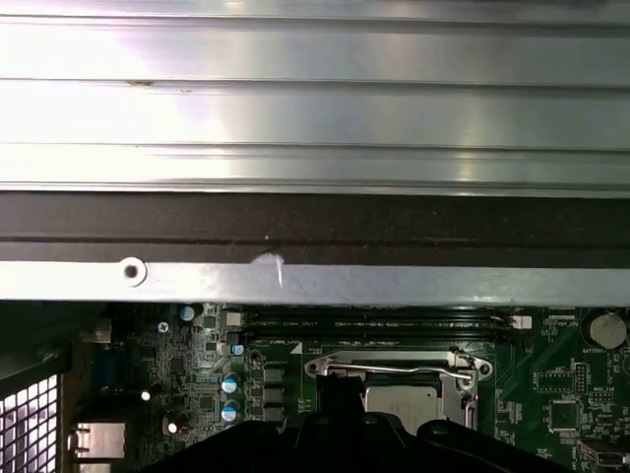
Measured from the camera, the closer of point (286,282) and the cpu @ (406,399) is point (286,282).
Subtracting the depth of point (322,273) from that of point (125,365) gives 5.7 inches.
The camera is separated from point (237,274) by 2.6 inches.
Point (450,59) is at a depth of 9.4 inches.
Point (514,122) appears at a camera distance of 9.5 inches.
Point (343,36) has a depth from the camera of 9.4 inches.
